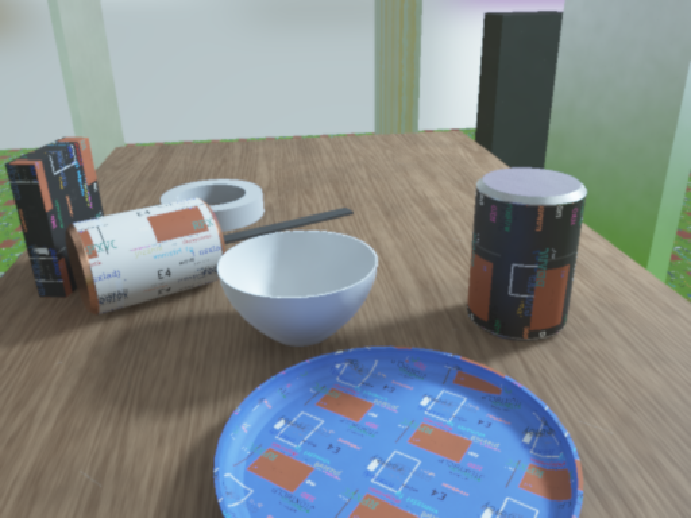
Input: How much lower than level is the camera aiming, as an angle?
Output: 25 deg.
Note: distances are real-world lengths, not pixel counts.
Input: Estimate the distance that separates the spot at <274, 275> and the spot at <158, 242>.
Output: 93 mm.
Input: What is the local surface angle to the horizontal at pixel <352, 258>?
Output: 72 deg.
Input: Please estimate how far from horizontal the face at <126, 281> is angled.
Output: 87 deg.
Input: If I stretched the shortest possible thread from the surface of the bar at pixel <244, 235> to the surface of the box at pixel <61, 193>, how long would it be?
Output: 93 mm.
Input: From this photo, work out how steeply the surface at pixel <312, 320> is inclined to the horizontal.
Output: 66 deg.
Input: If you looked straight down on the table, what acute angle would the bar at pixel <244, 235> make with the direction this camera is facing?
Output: 59 deg.
